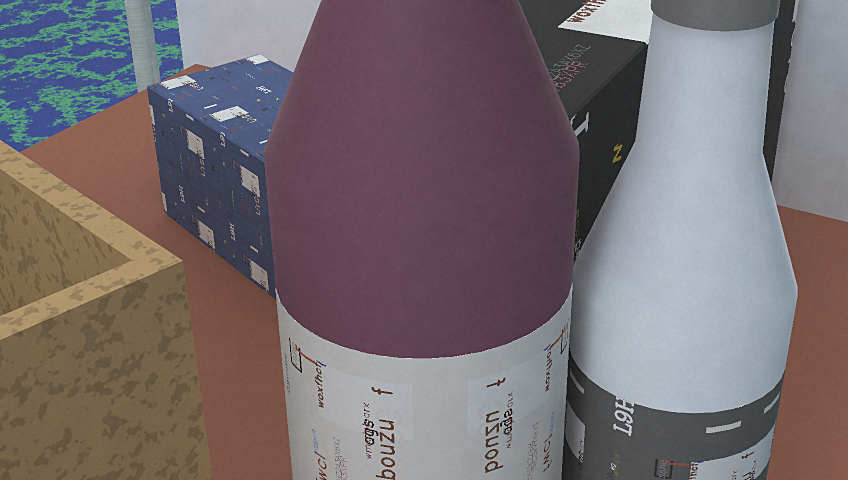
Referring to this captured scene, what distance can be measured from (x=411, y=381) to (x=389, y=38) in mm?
80

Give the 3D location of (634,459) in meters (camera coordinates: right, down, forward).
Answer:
(0.057, 0.059, 0.324)

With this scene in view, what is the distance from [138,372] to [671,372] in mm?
133

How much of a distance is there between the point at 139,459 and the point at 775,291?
0.538 feet

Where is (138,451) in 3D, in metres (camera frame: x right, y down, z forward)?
(-0.069, 0.051, 0.288)

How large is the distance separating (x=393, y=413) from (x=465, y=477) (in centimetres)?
2.7

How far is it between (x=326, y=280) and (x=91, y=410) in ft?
0.20

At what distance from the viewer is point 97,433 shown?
0.28 metres

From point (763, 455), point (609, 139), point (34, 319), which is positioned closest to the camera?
point (34, 319)

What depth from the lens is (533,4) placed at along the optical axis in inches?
15.67

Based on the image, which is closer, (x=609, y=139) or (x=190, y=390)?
(x=190, y=390)

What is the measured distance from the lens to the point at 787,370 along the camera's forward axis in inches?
20.38

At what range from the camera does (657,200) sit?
0.978 ft

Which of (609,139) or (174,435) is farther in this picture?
(609,139)

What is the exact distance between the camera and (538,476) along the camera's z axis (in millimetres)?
311

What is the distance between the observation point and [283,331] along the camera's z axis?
0.30m

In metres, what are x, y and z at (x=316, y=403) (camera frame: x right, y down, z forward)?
(-0.027, 0.040, 0.296)

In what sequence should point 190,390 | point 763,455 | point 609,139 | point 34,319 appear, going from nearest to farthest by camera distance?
point 34,319, point 190,390, point 763,455, point 609,139

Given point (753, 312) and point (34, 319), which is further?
point (753, 312)

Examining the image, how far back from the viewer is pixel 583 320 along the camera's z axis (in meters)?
0.32

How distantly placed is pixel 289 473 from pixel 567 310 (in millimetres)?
202

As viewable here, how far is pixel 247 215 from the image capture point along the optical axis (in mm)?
564

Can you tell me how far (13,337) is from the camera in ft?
0.82
